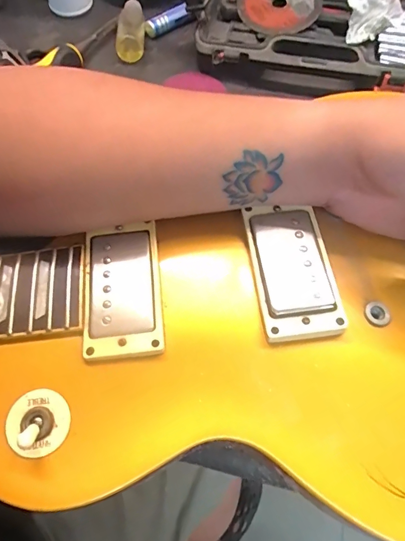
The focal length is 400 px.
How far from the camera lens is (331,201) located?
0.800 ft

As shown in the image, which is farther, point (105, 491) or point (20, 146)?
point (20, 146)

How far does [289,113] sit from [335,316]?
11.6cm

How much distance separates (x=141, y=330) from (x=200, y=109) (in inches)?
5.17

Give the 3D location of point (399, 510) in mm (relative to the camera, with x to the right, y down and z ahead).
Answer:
(96, 117, 197)

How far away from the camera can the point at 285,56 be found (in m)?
0.39

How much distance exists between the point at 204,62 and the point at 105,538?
485mm

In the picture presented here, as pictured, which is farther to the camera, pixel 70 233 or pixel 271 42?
pixel 271 42

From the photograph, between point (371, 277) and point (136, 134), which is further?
point (371, 277)

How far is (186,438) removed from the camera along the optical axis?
212 mm

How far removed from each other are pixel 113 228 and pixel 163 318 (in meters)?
0.07

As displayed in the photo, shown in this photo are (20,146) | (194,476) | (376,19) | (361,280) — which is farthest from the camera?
(194,476)

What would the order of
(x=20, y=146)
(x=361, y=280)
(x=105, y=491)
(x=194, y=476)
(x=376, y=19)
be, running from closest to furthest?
(x=105, y=491)
(x=20, y=146)
(x=361, y=280)
(x=376, y=19)
(x=194, y=476)

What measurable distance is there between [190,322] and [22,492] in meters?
0.12

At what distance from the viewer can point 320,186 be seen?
0.770ft

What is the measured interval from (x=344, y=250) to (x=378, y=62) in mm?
251

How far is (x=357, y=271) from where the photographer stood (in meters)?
0.25

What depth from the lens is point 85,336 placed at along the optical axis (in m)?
0.23

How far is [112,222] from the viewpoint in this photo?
25.2 cm

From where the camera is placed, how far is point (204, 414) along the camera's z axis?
0.22 metres

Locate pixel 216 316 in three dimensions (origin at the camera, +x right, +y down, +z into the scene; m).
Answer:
(0.008, 0.027, 0.234)

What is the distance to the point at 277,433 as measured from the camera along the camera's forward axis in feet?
0.70

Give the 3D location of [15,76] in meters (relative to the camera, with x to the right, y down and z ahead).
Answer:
(-0.103, -0.107, 0.215)
